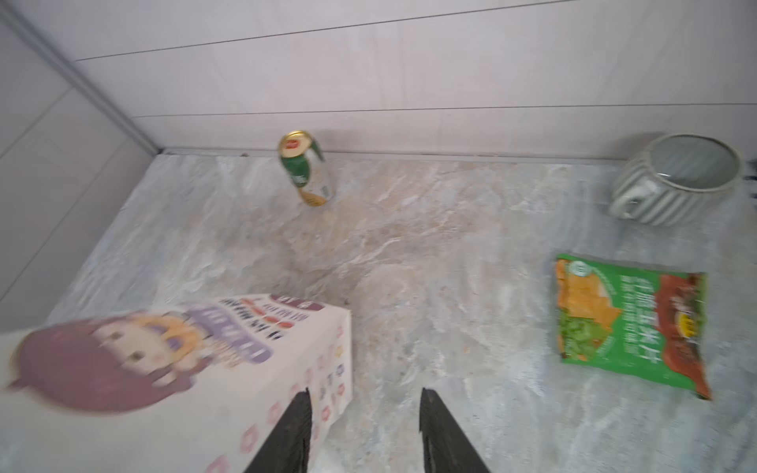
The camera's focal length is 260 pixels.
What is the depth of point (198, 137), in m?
0.649
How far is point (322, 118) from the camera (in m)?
0.511
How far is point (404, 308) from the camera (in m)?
0.383
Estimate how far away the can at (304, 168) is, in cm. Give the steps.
Real size ≈ 6.0 cm
Edge pixels: (289, 176), (324, 159)
Size in pixels = √((324 - 289)² + (176 - 159)²) = 39 px
Depth = focal length · real size / size in pixels = 260 · 6.0 / 39 = 40.0 cm
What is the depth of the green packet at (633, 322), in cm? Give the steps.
Real size ≈ 11.7 cm
Edge pixels: (627, 373), (641, 269)
Size in pixels = √((641 - 627)² + (373 - 269)²) = 105 px
Depth = focal length · real size / size in pixels = 260 · 11.7 / 105 = 29.0 cm
